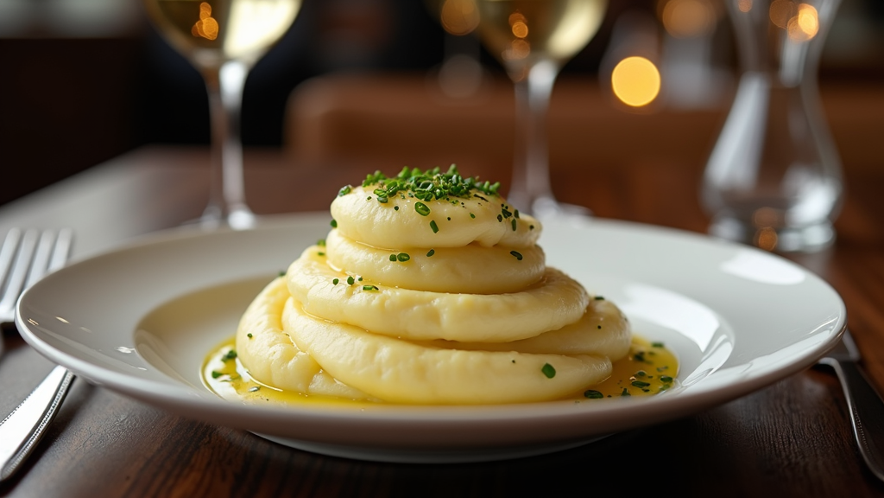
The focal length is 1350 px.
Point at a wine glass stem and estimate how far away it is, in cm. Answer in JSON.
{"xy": [227, 145], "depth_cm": 68.0}
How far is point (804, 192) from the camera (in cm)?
65.1
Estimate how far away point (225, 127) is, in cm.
67.4
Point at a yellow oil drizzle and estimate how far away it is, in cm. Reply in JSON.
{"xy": [622, 379], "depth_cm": 43.0}
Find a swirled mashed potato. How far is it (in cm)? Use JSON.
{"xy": [430, 305], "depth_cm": 39.7}
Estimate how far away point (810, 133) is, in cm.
64.8
